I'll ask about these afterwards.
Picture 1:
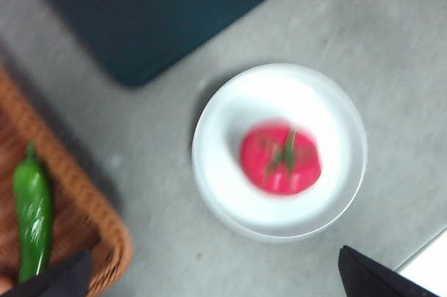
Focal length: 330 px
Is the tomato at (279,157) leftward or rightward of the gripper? right
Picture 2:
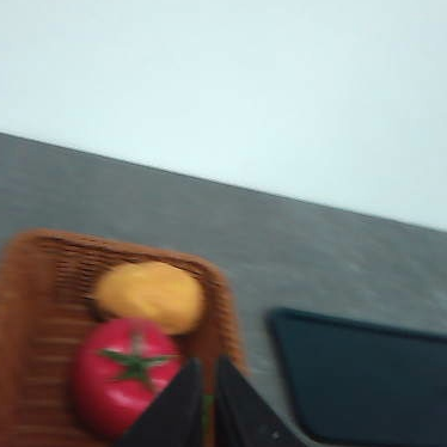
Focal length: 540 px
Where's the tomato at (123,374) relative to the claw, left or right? left
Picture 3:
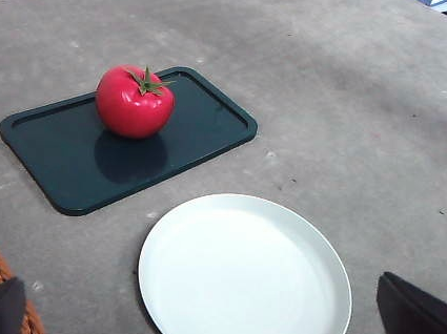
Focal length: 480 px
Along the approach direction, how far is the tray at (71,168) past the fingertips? 36.5 centimeters
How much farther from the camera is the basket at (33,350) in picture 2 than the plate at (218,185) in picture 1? 7.2 centimeters
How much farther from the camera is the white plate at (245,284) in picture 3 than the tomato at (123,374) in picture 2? 6.4 centimeters
